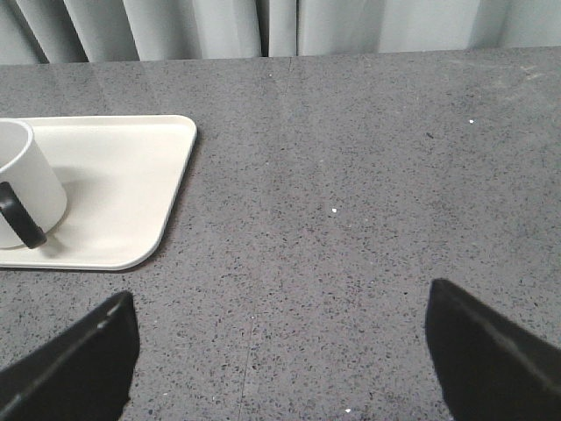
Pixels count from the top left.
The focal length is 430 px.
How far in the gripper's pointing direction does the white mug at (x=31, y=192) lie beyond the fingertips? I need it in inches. I'd say 10.3 in.
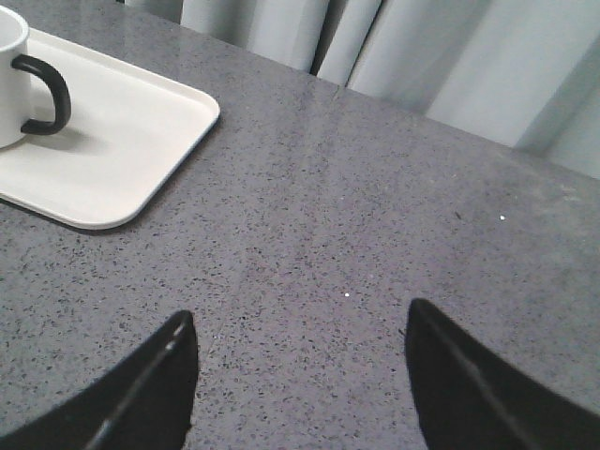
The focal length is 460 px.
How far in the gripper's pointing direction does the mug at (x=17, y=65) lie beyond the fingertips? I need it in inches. I'd say 9.6 in.
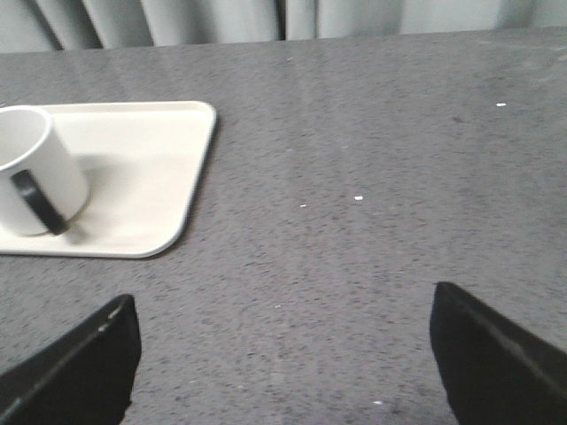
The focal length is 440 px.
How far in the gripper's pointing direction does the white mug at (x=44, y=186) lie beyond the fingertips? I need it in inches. I'd say 10.3 in.
